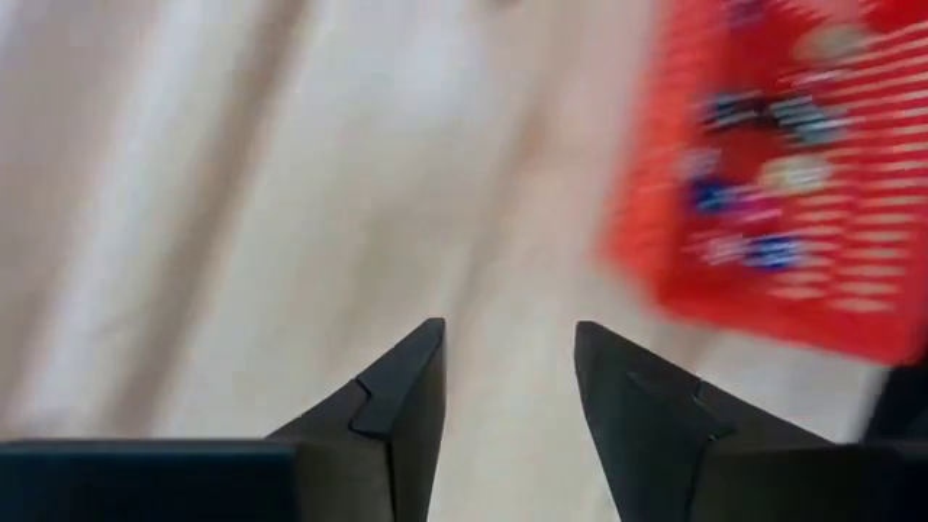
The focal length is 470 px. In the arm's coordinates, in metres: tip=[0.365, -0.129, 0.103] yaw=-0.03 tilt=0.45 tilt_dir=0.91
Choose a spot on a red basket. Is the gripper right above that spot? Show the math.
Red basket: at (843, 303)
Spot straight below the gripper: (435, 313)
Offset right in the image ≈ 0.162 m
Offset up in the image ≈ 0.004 m
Image right, in the arm's axes = (cos(yaw), sin(yaw)) = (cos(-0.03), sin(-0.03)) = (1.000, -0.030)
Image up, in the arm's axes = (-sin(yaw), cos(yaw)) = (0.030, 1.000)
Move = offset right × image right + offset up × image up = 0.162 × (1.000, -0.030) + 0.004 × (0.030, 1.000) = (0.162, -0.001) m
Target = tip + move = (0.365, -0.129) + (0.162, -0.001) = (0.527, -0.130) m
Distance to move = √(0.162² + (-0.001)²) = 0.162 m
Lined up (within 0.02 m)? 0.162 ≥ 0.02, so no
